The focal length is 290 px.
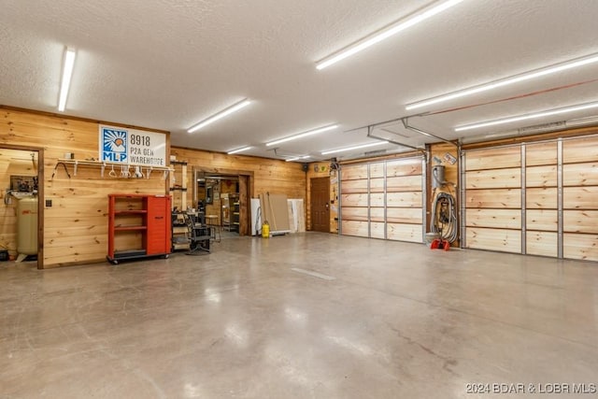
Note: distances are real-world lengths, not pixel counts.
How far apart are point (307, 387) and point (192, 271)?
11.9 ft

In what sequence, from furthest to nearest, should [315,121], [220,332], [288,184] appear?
[288,184] → [315,121] → [220,332]

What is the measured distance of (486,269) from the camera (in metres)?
5.12

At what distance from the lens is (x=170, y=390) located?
1.84 m

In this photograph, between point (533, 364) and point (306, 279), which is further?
point (306, 279)

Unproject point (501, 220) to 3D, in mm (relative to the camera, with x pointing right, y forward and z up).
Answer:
(4759, 6863, -484)

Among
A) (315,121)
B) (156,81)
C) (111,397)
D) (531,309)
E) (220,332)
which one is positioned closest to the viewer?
(111,397)

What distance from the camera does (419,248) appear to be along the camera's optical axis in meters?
7.57

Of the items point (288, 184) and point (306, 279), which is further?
point (288, 184)

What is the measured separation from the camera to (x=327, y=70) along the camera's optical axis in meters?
3.60

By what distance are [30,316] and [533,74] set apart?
6.39 meters

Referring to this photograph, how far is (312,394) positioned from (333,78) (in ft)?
11.4

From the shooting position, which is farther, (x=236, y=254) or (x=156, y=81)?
(x=236, y=254)

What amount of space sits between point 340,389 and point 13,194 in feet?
25.5

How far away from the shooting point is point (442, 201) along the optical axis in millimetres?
7758

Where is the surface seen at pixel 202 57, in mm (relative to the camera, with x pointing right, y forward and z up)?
(-1090, 3289, 1601)

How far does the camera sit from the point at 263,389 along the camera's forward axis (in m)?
1.85

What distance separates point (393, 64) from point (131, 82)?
11.3ft

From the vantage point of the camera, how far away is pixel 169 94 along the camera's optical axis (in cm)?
443

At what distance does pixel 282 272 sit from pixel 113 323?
256 centimetres

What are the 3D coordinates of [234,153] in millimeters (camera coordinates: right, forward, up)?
(-2094, 9547, 1498)

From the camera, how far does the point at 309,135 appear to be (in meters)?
7.12

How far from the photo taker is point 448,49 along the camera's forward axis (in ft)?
10.2
